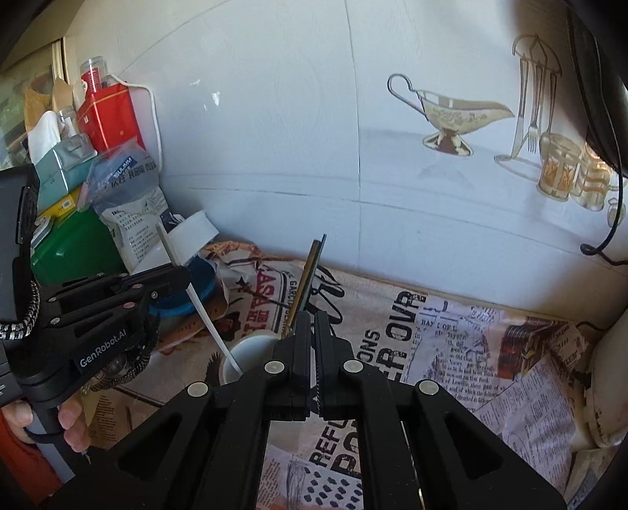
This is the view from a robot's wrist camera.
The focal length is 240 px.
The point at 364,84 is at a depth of 194 mm.
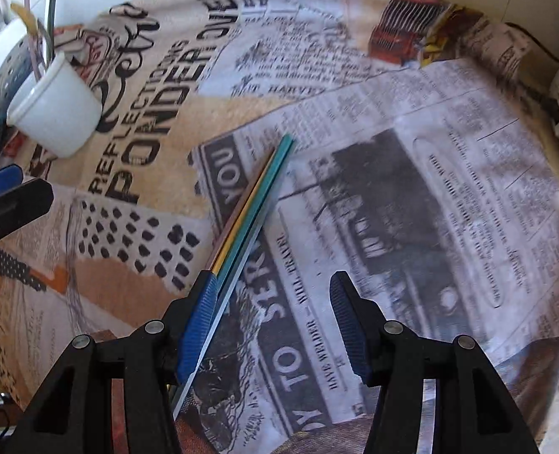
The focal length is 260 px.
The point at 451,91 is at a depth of 175 mm.
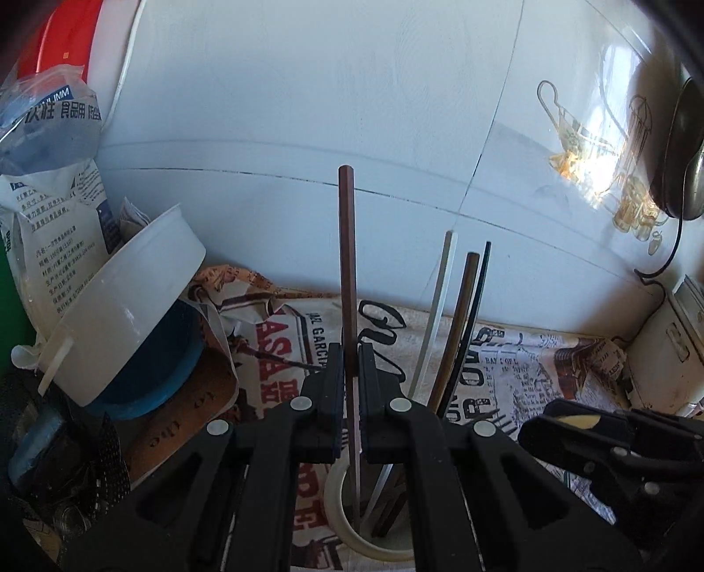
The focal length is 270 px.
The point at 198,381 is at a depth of 207 mm.
